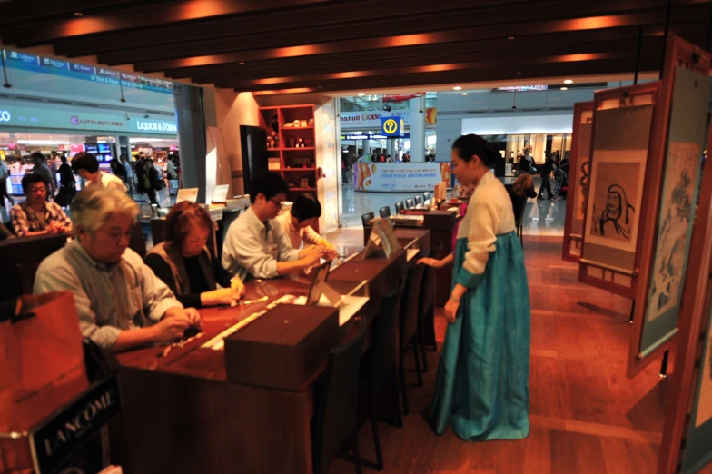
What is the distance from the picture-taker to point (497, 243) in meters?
2.29

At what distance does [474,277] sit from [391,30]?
291 centimetres

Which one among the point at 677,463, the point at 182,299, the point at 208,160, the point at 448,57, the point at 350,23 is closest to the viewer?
the point at 677,463

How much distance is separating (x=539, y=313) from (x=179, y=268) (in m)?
3.58

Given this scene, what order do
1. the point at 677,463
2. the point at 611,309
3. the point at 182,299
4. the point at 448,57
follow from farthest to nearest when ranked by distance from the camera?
1. the point at 448,57
2. the point at 611,309
3. the point at 182,299
4. the point at 677,463

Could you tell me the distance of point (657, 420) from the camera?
272 centimetres

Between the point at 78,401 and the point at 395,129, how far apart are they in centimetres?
1634

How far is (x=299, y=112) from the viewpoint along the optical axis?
333 inches

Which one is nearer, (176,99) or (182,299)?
(182,299)

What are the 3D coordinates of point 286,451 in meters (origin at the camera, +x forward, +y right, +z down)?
(1.54, -0.24, 0.75)

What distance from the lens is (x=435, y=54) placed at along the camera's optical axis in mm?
5207

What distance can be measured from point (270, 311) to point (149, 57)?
4709 mm

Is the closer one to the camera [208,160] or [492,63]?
[492,63]

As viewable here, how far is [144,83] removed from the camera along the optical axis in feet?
28.8

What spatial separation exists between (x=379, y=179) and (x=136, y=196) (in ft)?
26.0

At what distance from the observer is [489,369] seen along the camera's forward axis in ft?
7.76

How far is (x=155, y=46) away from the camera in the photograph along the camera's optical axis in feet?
15.8

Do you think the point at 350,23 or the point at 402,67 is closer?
the point at 350,23

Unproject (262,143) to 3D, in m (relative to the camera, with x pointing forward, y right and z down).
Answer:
(7.88, -1.66, -1.66)

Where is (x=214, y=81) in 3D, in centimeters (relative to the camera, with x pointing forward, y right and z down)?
(673, -215, -237)

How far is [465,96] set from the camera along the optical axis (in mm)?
17250

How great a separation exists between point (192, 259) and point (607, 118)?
2.96 meters

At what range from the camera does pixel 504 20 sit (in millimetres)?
3826
